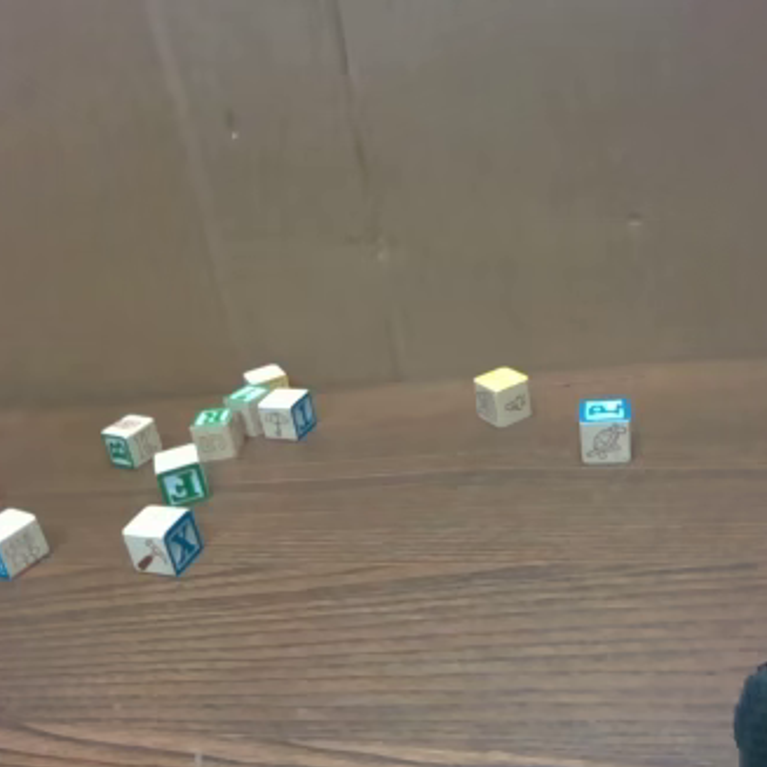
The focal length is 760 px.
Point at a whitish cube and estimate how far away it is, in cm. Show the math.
Location: (603, 411)
Endpoints: (607, 397), (607, 463)
Size in pixels = 463 - 397 = 66 px
Physical size ≈ 4.1 cm
Distance from the camera = focal length · physical size / size in pixels = 760 · 4.1 / 66 = 47.2 cm
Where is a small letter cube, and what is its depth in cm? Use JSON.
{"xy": [10, 540], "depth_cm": 47.6}
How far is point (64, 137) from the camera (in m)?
0.638
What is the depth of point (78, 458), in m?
0.636
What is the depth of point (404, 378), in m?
0.664
